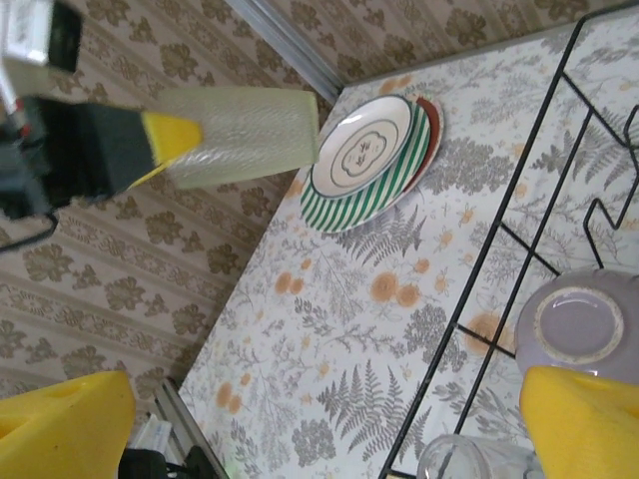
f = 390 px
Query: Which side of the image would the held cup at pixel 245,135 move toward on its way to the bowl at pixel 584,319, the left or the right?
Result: Right
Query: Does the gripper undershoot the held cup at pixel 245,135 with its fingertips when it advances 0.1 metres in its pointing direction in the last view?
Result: Yep
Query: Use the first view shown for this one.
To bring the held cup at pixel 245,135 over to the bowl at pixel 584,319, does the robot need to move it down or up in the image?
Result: Down
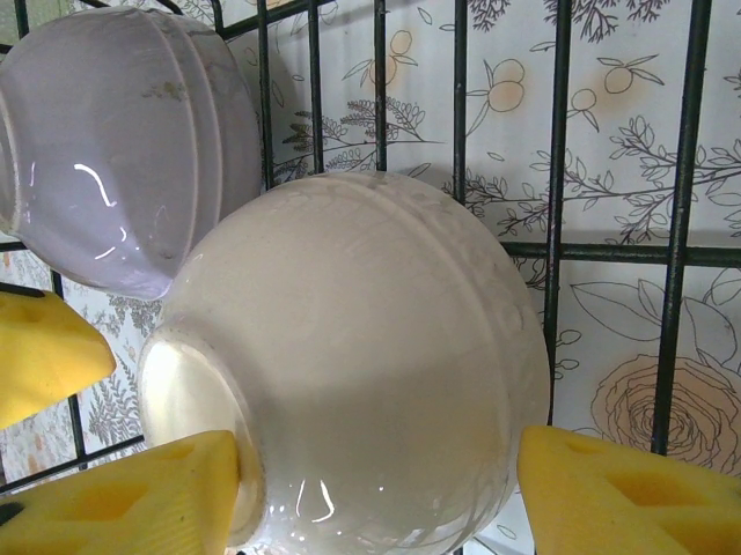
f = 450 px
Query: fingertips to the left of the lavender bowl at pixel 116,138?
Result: Nope
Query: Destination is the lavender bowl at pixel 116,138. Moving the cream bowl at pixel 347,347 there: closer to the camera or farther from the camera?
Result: Farther
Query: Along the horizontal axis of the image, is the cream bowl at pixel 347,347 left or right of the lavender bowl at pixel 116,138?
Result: Right
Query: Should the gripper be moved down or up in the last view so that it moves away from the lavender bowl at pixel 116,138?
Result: Down
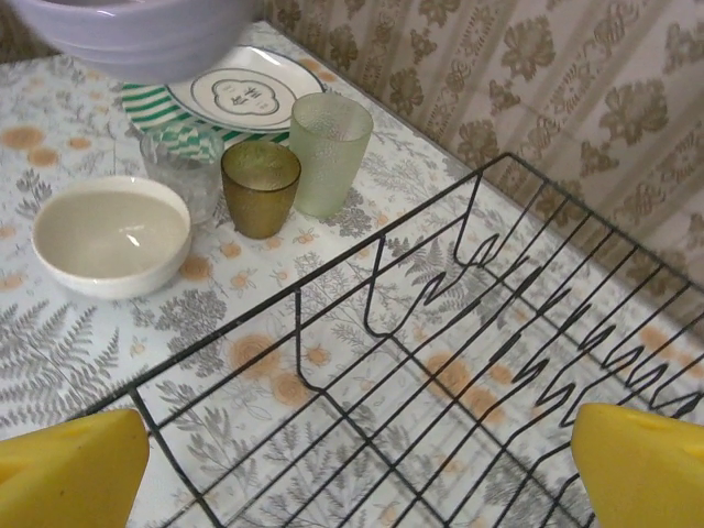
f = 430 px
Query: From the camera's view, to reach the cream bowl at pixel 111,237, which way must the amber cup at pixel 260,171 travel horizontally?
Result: Left
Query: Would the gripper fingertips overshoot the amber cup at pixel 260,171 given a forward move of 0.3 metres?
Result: Nope
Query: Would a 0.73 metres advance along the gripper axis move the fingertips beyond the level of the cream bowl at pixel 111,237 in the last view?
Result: Yep
